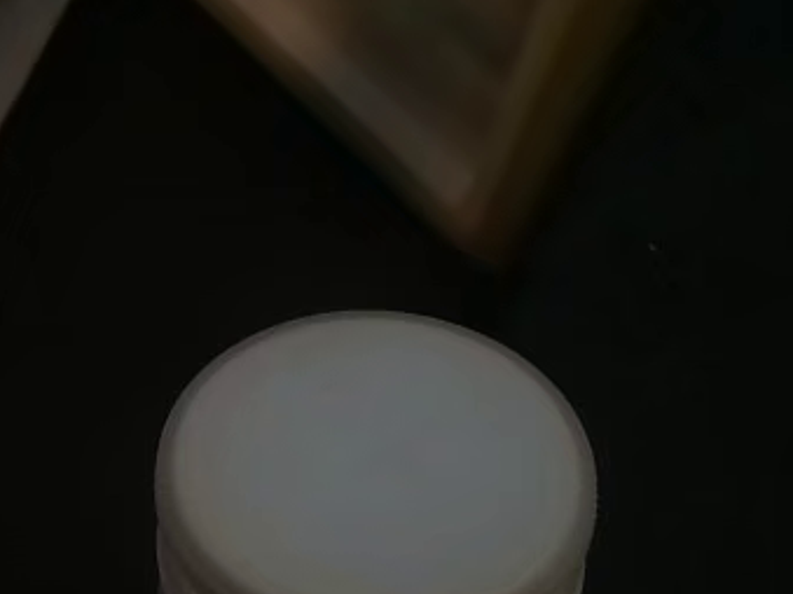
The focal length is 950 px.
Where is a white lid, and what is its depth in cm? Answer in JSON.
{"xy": [375, 489], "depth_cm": 7.4}
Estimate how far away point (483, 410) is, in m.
0.081
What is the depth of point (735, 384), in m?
0.377
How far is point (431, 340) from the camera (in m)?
0.089
